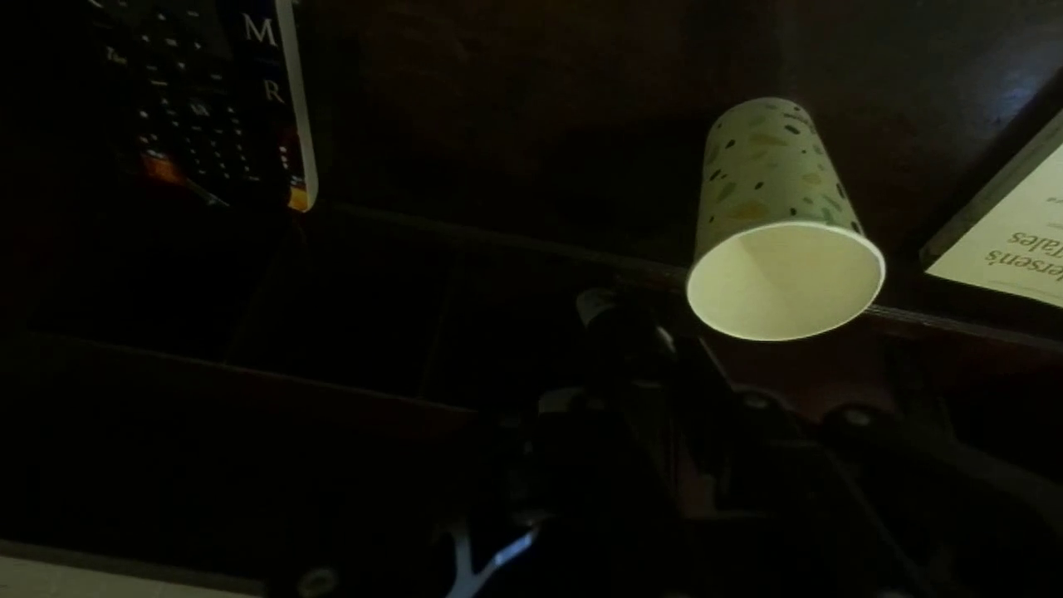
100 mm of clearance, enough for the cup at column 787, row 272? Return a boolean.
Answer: true
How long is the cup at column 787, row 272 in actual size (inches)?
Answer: approximately 4.8 in
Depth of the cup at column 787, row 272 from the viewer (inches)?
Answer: approximately 12.7 in
